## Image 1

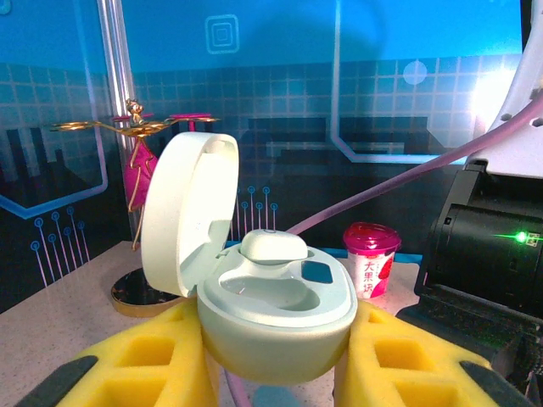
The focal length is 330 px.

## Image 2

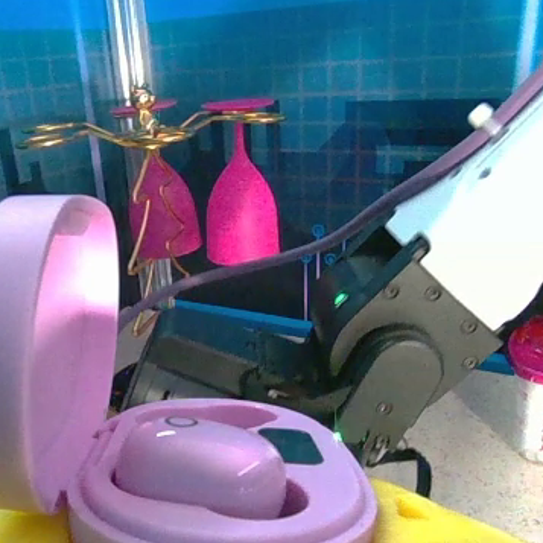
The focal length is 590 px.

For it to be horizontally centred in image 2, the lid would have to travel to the right.
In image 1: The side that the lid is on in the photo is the left.
